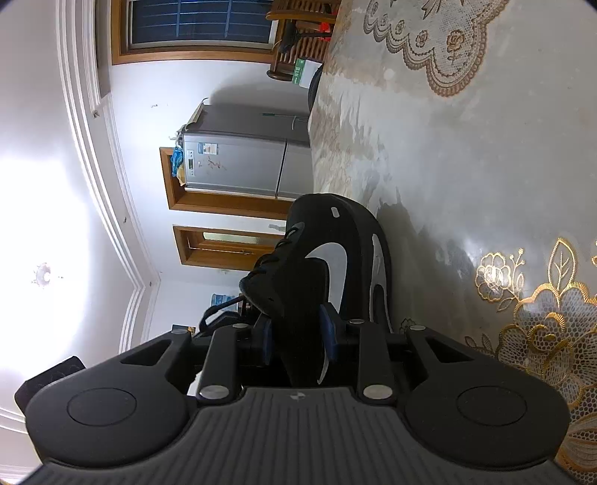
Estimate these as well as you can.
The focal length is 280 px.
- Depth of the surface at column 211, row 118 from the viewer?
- Estimated at 1.97 metres.
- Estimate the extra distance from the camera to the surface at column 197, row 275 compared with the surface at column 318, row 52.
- 2.44 metres, approximately.
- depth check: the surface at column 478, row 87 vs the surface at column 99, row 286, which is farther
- The surface at column 99, row 286 is deeper.
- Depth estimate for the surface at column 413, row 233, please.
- Maybe 0.19 metres.
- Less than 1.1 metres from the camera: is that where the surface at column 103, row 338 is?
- no
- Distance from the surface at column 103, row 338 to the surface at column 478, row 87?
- I'd say 3.93 metres.
